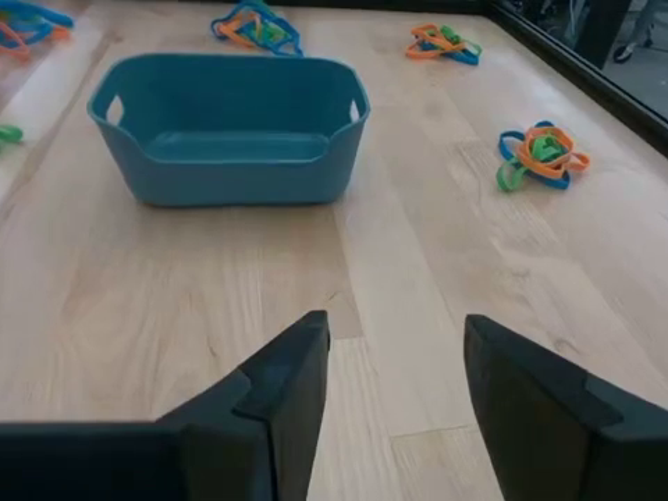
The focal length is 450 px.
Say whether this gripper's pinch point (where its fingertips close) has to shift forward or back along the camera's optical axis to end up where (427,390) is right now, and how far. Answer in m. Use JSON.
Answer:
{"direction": "forward", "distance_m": 0.090}

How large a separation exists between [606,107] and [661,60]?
381.5 centimetres

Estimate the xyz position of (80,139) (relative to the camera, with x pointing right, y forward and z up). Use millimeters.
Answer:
(-183, 333, 80)

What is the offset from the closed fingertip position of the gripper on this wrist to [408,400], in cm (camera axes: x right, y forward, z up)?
(1.6, 8.6, -4.6)

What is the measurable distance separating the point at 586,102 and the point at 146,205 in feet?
1.414

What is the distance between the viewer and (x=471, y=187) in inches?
12.63

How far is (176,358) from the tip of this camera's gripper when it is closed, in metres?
0.133

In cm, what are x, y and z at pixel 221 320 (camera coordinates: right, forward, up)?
(-5.4, 22.2, -3.4)

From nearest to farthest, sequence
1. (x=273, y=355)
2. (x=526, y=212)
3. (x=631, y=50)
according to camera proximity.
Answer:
(x=273, y=355)
(x=526, y=212)
(x=631, y=50)

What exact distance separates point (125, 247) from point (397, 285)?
5.98 inches

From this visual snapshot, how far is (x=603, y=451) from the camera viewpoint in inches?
2.16

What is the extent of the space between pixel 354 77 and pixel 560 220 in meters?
0.169

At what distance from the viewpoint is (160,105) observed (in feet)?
1.049

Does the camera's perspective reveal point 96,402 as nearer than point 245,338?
Yes

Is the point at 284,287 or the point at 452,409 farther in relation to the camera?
the point at 284,287

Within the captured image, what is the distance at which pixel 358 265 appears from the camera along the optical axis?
0.256 meters

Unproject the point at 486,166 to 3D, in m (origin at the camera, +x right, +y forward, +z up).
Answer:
(0.118, 0.343, 0.065)

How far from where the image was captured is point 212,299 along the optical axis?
0.758 feet

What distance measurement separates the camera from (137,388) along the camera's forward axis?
19.3 cm

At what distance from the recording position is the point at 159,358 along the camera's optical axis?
0.204 metres

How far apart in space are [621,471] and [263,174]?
233mm

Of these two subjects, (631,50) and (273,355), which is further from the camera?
(631,50)

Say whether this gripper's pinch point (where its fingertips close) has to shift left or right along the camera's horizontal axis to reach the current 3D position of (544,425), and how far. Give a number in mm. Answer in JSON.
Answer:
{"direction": "right", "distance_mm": 17}

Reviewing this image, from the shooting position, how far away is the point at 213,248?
259mm

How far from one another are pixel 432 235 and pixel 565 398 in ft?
0.715

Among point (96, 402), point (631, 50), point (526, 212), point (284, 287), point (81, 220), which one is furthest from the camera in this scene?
point (631, 50)

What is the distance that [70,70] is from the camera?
1.374 ft
